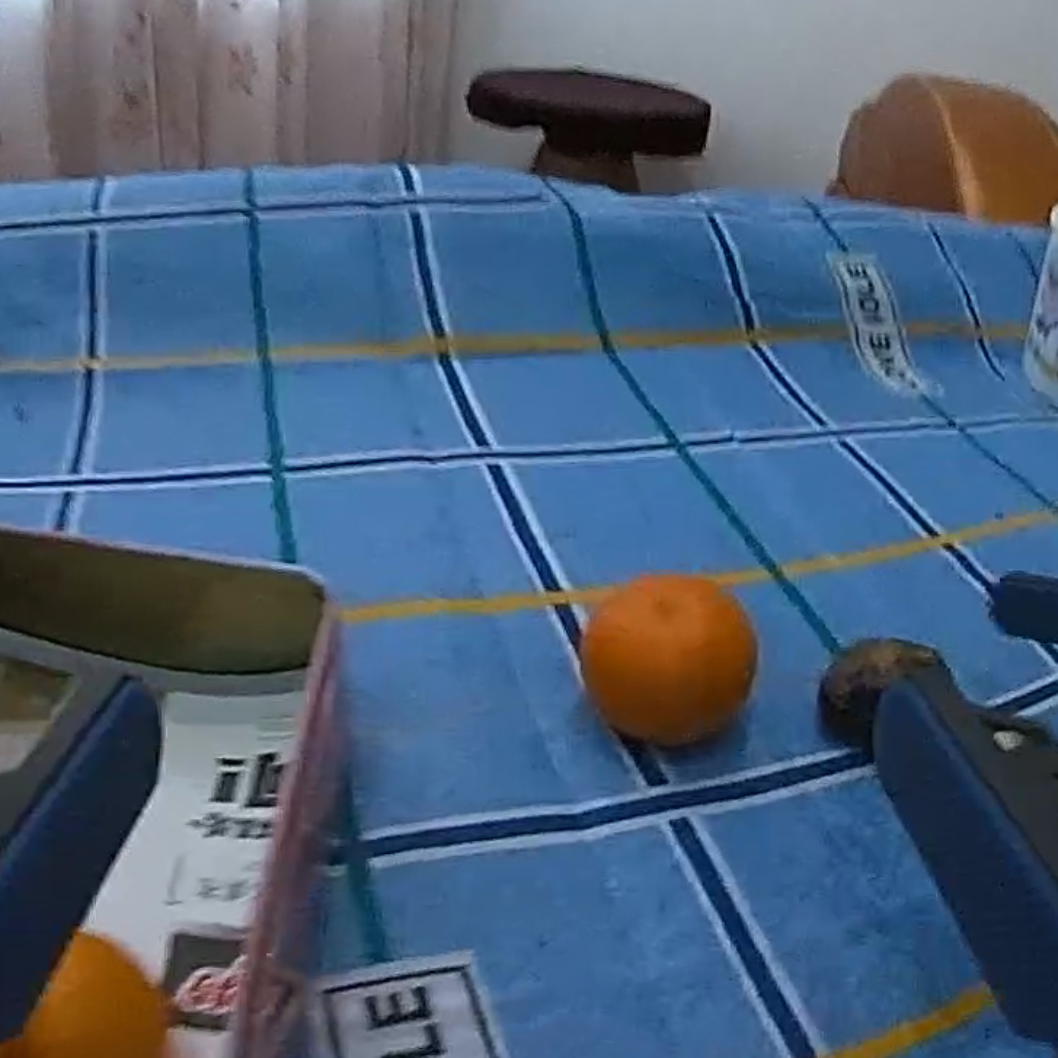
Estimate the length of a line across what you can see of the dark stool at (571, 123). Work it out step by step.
True size ≈ 59.1 cm
Endpoints: (465, 103), (706, 149)
Size in pixels = √((706 - 465)² + (149 - 103)²) = 245 px
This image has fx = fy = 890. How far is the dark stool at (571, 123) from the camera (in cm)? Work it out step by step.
Depth = focal length × true size / size in pixels = 890 × 59.1 / 245 = 214.7 cm
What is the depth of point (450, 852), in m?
0.189
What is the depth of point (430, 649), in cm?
24.5
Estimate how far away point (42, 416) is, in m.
0.324
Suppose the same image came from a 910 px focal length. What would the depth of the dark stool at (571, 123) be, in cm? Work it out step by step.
Depth = focal length × true size / size in pixels = 910 × 59.1 / 245 = 219.5 cm
